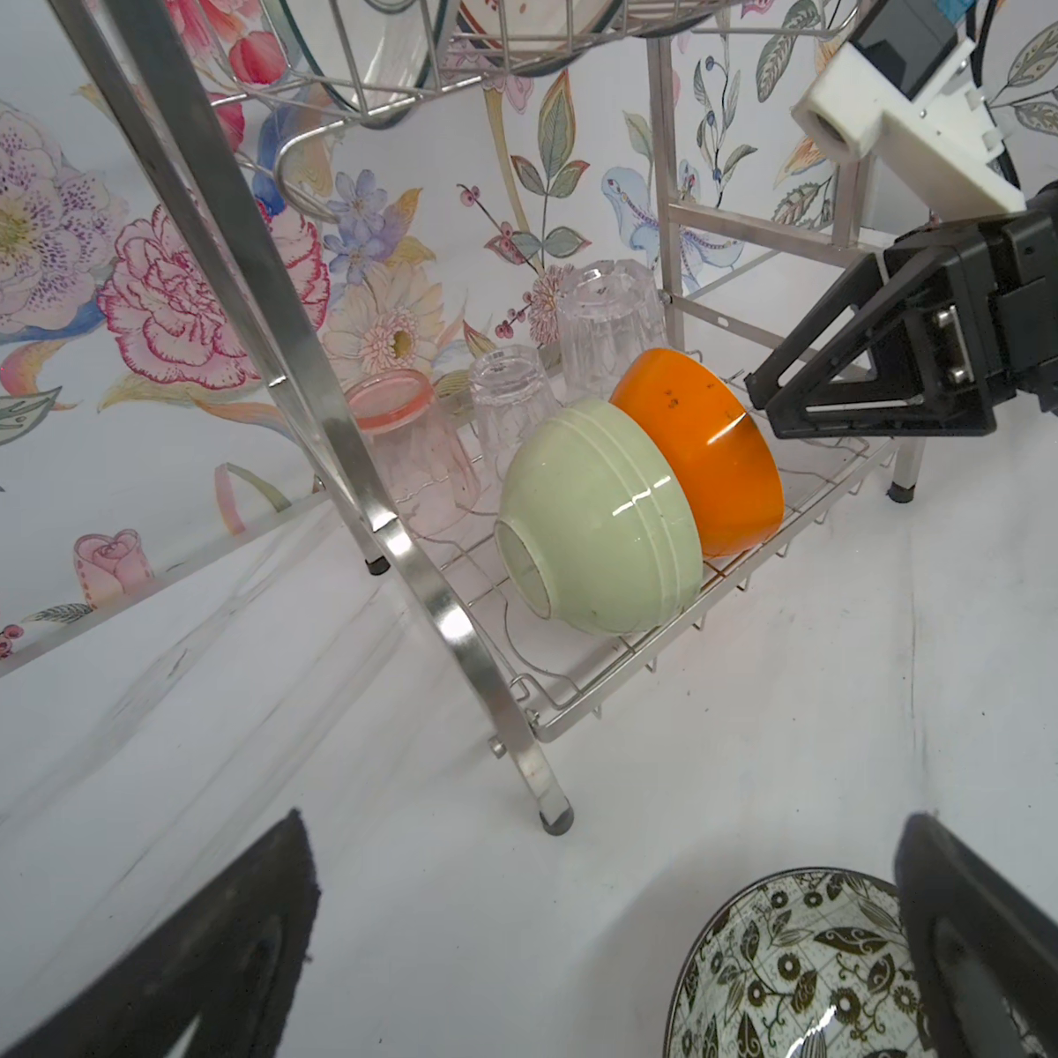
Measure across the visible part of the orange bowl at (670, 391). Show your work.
True size ≈ 10.6 cm
Edges: (646, 351), (761, 540)
Size in the image = √((761 − 646)² + (540 − 351)²) = 221 px
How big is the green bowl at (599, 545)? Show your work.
True size ≈ 10.0 cm
Edges: (537, 429), (649, 628)
Size in the image = √((649 − 537)² + (628 − 429)²) = 228 px
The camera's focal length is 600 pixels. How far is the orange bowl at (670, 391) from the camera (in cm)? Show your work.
Distance from the camera = focal length × true size / size in the image = 600 × 10.6 / 221 = 28.8 cm
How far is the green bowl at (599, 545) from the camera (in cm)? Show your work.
Distance from the camera = focal length × true size / size in the image = 600 × 10.0 / 228 = 26.3 cm
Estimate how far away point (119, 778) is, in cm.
34.7
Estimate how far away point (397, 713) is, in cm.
35.4
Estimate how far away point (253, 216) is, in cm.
16.6
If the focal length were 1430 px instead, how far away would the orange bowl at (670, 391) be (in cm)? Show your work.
Distance from the camera = focal length × true size / size in the image = 1430 × 10.6 / 221 = 68.6 cm
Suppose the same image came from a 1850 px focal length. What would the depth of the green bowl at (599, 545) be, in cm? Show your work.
Distance from the camera = focal length × true size / size in the image = 1850 × 10.0 / 228 = 81.1 cm
